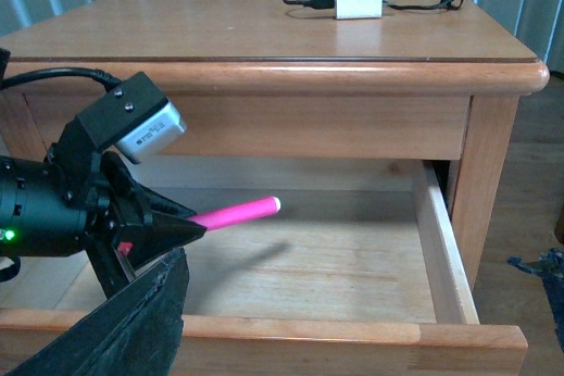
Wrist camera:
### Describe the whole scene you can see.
A black robot arm with a gripper reaches in from the left, holding a bright pink stick-like object over an open wooden drawer. The drawer belongs to a brown wooden piece of furniture with a small white object and black cables on top. Part of a dark floor shows on the right.

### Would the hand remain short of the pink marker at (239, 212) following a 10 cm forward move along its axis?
Yes.

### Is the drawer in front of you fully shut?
No, the drawer is pulled open.

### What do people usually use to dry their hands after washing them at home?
A towel

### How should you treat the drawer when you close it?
Push its front gently and evenly.

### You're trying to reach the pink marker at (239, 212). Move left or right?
Left.

